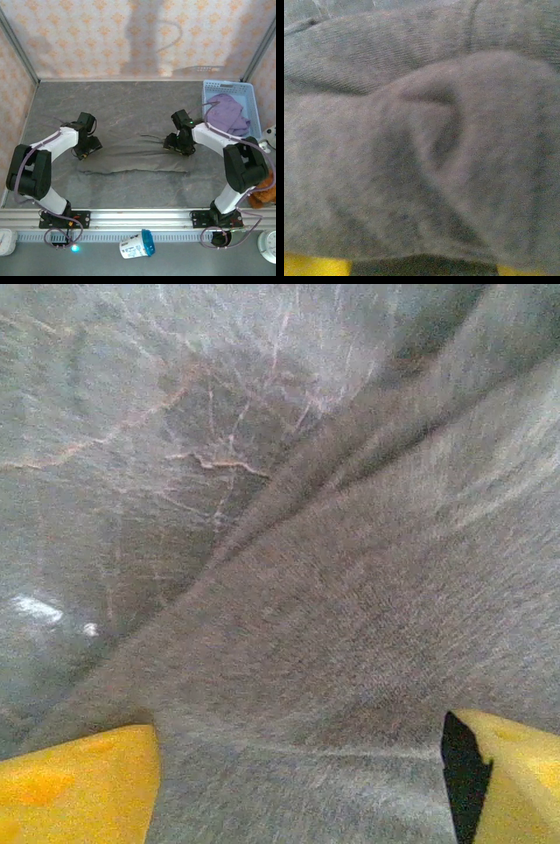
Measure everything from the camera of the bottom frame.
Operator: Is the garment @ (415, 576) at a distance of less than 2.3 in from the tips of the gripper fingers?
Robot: yes
